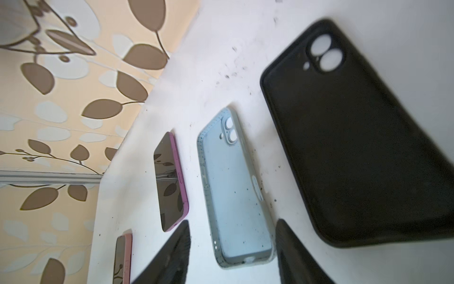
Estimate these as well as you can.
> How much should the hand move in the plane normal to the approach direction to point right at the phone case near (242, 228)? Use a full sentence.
To line the gripper up with the phone case near (242, 228) in its own frame, it should move 1.0 centimetres to the right and 5.6 centimetres down.
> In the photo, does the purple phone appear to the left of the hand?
Yes.
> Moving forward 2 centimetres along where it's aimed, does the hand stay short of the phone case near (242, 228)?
Yes.
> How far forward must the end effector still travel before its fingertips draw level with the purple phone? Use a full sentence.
Looking down the gripper's axis, the fingertips are behind the purple phone by 11.8 centimetres.
